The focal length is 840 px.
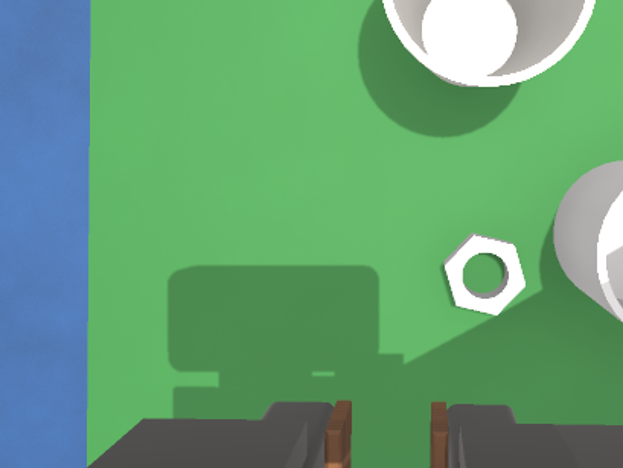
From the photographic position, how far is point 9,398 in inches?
16.43

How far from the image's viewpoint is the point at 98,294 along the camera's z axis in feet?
1.330

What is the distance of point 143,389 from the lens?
40.6 centimetres

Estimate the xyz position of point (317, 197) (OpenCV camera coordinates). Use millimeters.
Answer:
(3, -17, 388)

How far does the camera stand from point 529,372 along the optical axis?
1.254 ft

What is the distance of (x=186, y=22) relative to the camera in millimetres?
390

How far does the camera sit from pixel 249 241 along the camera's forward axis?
39.4cm

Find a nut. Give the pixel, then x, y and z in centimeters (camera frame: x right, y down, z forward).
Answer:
(491,298), at (7.9, 2.8, 36.5)

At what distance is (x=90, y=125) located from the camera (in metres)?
0.399

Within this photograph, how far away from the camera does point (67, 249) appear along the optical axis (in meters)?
0.408

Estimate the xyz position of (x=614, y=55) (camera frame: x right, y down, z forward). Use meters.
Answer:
(0.136, -0.080, 0.366)
